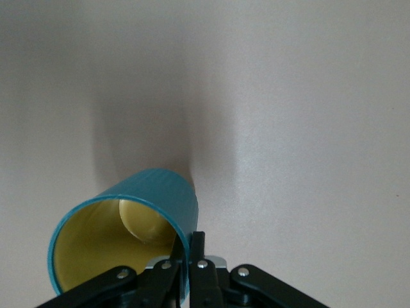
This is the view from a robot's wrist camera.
Tell me the distance from the camera to the cup located at (153, 199). [m] Round it. Return JSON.

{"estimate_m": 0.14}

What depth would a depth sensor at the camera report for pixel (126, 141) (m)? Round it. Return JSON.

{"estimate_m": 0.23}

Report the depth value at pixel (34, 184). [m] Round it. Return JSON.

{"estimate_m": 0.24}

Roughly how far is the cup located at (153, 199) from pixel (11, 95) in the actual scene (m)? Round it. Return JSON.

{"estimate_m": 0.19}

depth of pixel (11, 95)
[m] Round it. Return JSON.

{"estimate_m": 0.23}

Pixel (356, 129) — depth (m)? Round it. Return JSON.

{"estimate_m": 0.23}

Need depth of pixel (44, 237) from the camera. [m] Round it. Return JSON.

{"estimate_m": 0.25}

please estimate depth for pixel (240, 121)
[m] Round it. Return JSON.

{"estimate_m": 0.23}

